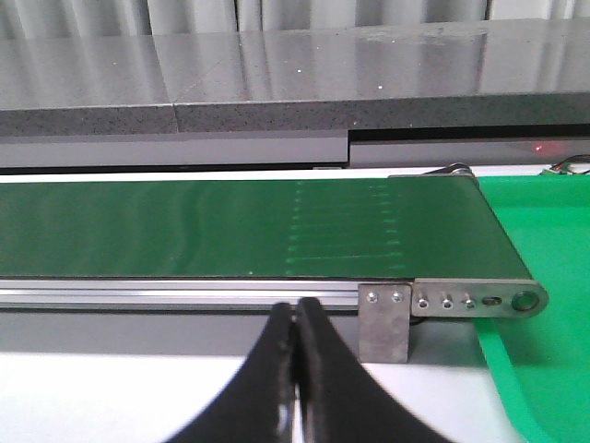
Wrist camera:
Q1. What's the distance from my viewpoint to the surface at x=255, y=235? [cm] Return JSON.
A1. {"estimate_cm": 34.4}

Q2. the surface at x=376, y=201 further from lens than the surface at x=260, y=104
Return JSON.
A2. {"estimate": false}

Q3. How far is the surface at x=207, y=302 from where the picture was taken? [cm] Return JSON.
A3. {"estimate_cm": 30.9}

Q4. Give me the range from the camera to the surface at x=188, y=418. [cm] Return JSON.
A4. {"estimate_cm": 29.2}

